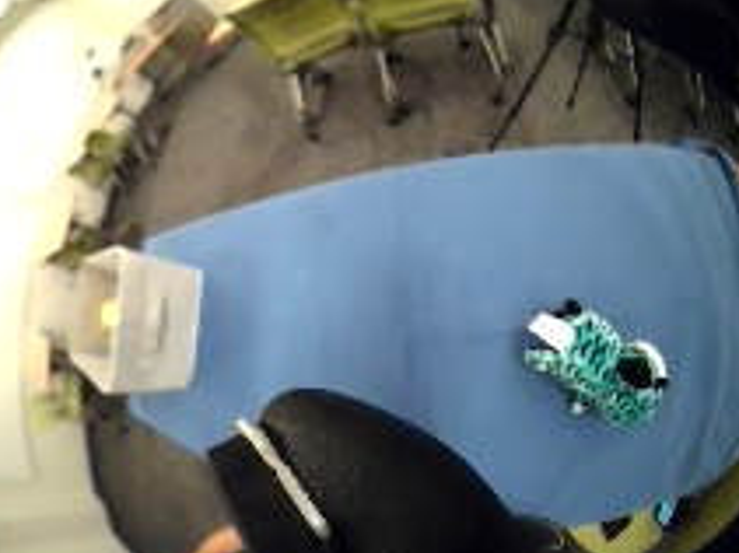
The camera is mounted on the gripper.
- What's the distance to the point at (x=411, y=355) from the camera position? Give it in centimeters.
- It's about 31.3 cm away.
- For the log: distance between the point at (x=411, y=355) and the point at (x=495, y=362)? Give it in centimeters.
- Close to 9.3 cm.
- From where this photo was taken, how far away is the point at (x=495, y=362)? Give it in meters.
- It's about 0.288 m away.
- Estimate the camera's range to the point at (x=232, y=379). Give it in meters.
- It's about 0.368 m away.
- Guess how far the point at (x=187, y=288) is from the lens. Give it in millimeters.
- I'd estimate 404 mm.
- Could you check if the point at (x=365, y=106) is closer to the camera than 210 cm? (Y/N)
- Y
